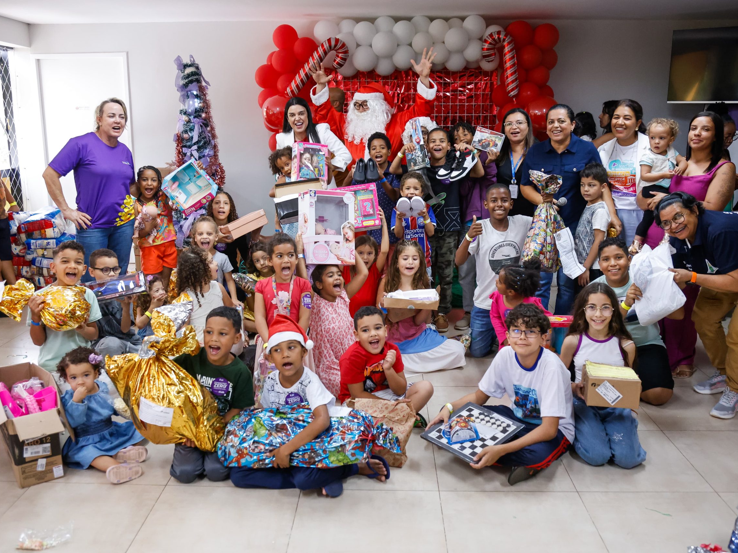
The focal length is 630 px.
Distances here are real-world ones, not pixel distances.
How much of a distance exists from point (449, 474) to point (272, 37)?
553cm

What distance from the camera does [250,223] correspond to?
4.49 m

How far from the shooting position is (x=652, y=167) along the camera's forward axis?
13.8 feet

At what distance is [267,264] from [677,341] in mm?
2706

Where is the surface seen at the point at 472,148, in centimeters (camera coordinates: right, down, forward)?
(75, -93, 456)

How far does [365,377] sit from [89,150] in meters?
2.62

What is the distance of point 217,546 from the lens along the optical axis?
2.38m

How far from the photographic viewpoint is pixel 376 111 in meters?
5.75

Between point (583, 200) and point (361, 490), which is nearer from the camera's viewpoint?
point (361, 490)

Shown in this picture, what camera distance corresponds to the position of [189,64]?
229 inches

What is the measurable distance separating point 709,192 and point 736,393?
3.83ft

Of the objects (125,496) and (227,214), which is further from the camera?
(227,214)

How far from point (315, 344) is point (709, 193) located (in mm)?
2498

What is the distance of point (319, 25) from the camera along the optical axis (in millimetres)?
6134

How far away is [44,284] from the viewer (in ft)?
18.4

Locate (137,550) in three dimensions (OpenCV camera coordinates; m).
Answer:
(-0.87, 1.03, 2.35)

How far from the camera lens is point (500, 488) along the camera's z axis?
2.77 metres

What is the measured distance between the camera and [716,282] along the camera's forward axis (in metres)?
3.32

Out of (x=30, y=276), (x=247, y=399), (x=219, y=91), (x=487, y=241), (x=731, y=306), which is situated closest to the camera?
(x=247, y=399)

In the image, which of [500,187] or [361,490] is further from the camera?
[500,187]

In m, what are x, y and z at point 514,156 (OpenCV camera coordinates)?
(1.07, -0.89, 4.65)

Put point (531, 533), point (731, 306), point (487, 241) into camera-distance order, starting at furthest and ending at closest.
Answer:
point (487, 241)
point (731, 306)
point (531, 533)

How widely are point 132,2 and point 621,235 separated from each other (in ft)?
15.4
